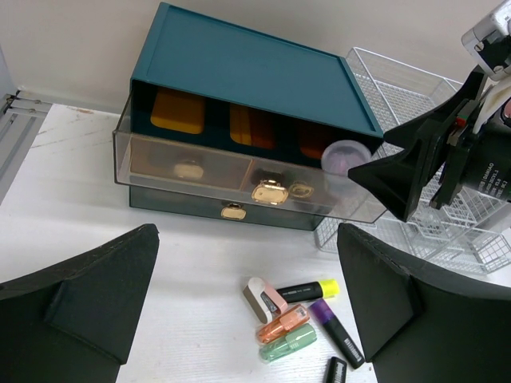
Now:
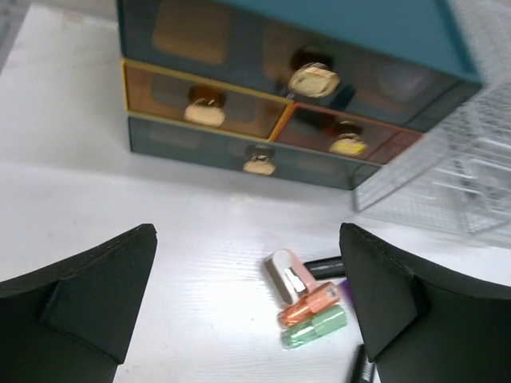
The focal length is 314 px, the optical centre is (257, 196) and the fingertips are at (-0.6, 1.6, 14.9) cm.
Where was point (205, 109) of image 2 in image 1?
[188, 167]
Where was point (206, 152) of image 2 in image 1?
[191, 204]
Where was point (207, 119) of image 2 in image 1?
[190, 174]
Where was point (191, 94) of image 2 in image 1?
[178, 157]
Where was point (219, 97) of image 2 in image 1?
[199, 158]
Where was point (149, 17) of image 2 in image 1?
[149, 104]
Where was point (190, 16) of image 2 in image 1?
[177, 102]
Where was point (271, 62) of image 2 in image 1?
[236, 132]
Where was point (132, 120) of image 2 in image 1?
[133, 180]
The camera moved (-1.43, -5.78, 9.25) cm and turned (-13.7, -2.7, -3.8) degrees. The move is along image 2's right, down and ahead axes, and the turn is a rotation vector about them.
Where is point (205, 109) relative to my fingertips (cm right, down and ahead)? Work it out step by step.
Same point in image 1: (188, 167)
Lens distortion: small
With the camera's turn undone = (188, 167) rotated by (13.7, 2.7, 3.8) degrees = (205, 84)
Disparity in y = 84 - 109 = -25 px
Pixels from centre = 84 - 196 = -112 px
Depth = (focal length × move down - pixels from centre × move ahead) / disparity = (314 × (-5.78) - (-112) × 9.25) / (-25) = (-1814.92 - (-1036)) / (-25) = -778.92 / (-25) = 31.2 cm
Right of the camera = (x - centre x) × depth / focal length = (205 - 257) × 31.2 / 314 = -5.2 cm
Down from the camera = (y - centre y) × depth / focal length = (109 - 196) × 31.2 / 314 = -8.6 cm
From the fingertips = (right, down, depth) - fingertips = (-5.2, -8.6, 31.2) - (-0.6, 1.6, 14.9) = (-4.6, -10.2, 16.3) cm
Between the fingers? no
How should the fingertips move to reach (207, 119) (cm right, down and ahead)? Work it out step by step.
Same point in image 1: (190, 174)
Lens distortion: small
With the camera's turn undone = (190, 174) rotated by (13.7, 2.7, 3.8) degrees = (207, 92)
Disparity in y = 92 - 119 = -27 px
Pixels from centre = 92 - 196 = -104 px
Depth = (focal length × move down - pixels from centre × move ahead) / disparity = (314 × (-5.78) - (-104) × 9.25) / (-27) = (-1814.92 - (-962)) / (-27) = -852.92 / (-27) = 31.6 cm
Right of the camera = (x - centre x) × depth / focal length = (207 - 257) × 31.6 / 314 = -5.0 cm
Down from the camera = (y - centre y) × depth / focal length = (119 - 196) × 31.6 / 314 = -7.7 cm
From the fingertips = (right, down, depth) - fingertips = (-5.0, -7.7, 31.6) - (-0.6, 1.6, 14.9) = (-4.4, -9.3, 16.7) cm
Between the fingers? no
